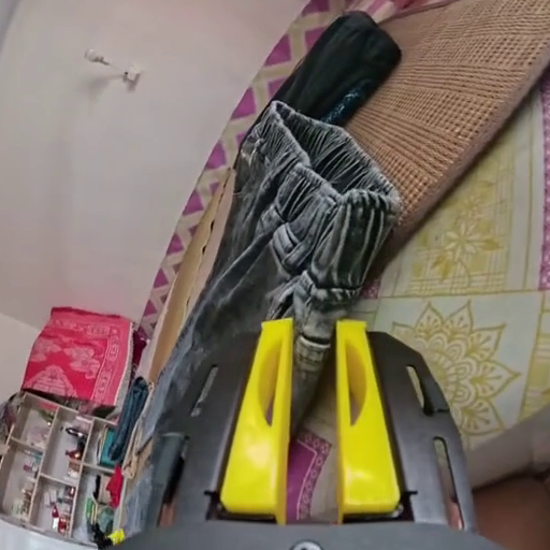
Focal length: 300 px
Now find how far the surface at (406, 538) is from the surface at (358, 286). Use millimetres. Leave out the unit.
230

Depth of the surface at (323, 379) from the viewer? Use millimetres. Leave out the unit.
271

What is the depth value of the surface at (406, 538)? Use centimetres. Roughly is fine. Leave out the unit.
4

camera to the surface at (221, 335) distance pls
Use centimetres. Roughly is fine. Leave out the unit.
50

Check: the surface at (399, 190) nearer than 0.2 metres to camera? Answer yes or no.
no

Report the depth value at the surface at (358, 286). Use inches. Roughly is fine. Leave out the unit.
10

